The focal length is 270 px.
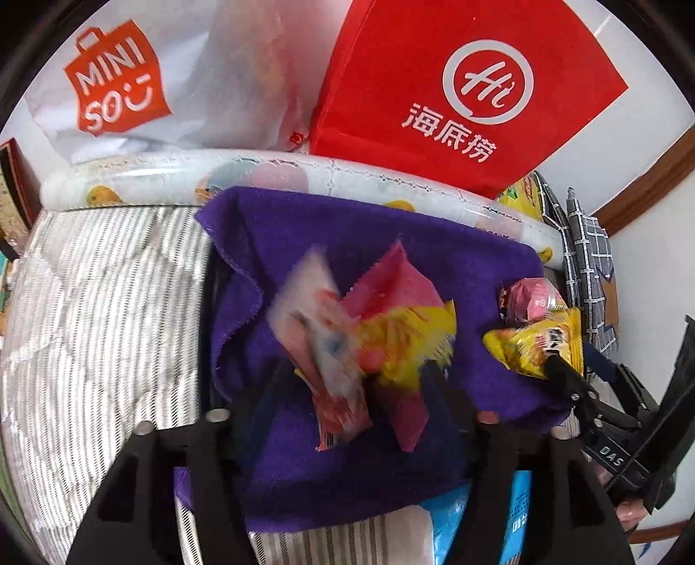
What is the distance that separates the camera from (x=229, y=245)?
15.1 centimetres

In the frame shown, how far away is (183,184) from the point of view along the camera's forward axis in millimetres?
150

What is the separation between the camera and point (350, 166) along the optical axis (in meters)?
0.187

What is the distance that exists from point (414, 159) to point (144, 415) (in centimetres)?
30.2

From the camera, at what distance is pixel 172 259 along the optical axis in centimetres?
16.2

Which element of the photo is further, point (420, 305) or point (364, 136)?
point (364, 136)

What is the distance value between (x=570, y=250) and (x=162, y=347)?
499mm

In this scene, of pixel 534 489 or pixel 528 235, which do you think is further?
pixel 528 235

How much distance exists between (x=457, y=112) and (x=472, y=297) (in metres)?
0.174

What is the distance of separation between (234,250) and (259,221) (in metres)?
0.034

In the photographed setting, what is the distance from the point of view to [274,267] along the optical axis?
0.599 ft

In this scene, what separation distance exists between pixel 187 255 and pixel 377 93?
0.630 feet

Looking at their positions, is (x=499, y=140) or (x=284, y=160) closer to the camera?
(x=284, y=160)

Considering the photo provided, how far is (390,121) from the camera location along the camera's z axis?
0.628 feet

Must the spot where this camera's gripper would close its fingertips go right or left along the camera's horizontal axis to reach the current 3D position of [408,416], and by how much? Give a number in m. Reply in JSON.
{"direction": "right", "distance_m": 0.031}

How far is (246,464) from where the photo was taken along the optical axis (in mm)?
65

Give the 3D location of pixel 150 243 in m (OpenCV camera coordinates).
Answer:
(-0.156, -0.040, 0.159)

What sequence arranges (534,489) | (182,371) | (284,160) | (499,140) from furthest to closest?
(499,140)
(284,160)
(182,371)
(534,489)

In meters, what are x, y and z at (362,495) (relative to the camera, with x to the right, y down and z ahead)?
(0.005, 0.117, 0.125)

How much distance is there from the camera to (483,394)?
0.206m

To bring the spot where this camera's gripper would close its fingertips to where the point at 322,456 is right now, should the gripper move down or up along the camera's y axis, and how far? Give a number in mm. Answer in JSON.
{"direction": "down", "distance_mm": 66}

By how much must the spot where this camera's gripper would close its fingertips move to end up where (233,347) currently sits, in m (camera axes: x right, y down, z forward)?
(-0.067, -0.006, 0.007)

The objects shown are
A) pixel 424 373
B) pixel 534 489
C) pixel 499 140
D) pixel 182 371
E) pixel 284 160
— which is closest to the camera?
pixel 534 489

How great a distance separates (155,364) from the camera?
5.25 inches

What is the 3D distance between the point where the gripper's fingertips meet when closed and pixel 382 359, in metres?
0.016

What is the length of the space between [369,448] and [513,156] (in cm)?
29.3

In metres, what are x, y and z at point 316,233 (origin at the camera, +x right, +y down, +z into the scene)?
(-0.027, -0.047, 0.195)
